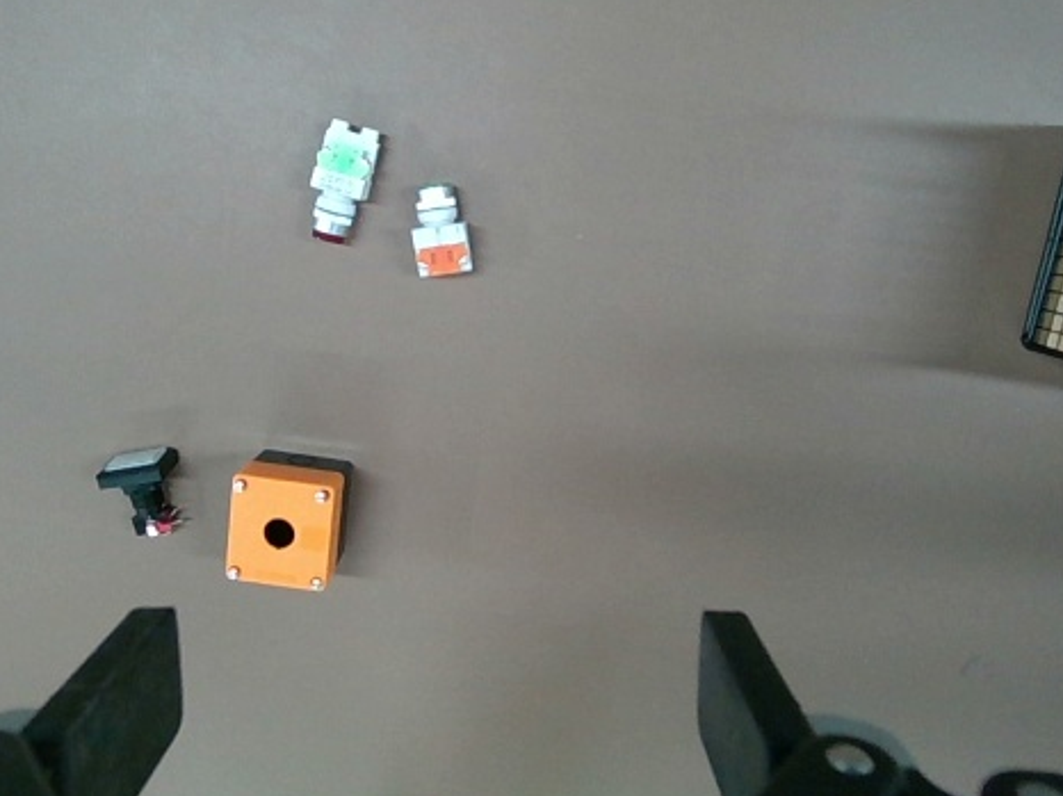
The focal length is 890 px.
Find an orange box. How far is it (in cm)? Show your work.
Position in the image: (288, 500)
Opposite edges: (231, 511), (342, 527)
Apparent span = sqrt((342 - 231)^2 + (527 - 511)^2) = 112 px
Physical span: about 7.7 cm
Distance = focal length * physical span / apparent span = 890 * 7.7 / 112 = 61.2 cm
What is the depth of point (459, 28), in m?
0.618
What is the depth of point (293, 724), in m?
0.698
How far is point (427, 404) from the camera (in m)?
0.656
